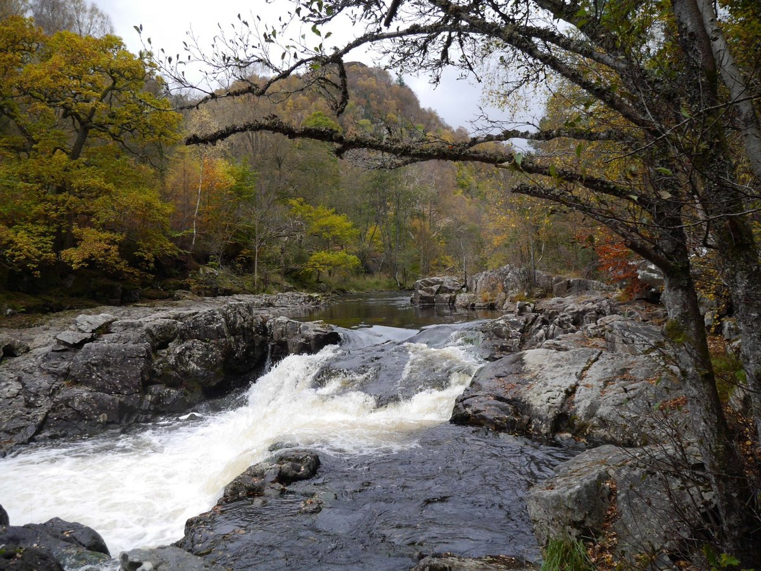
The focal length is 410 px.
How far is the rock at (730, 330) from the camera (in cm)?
676.6
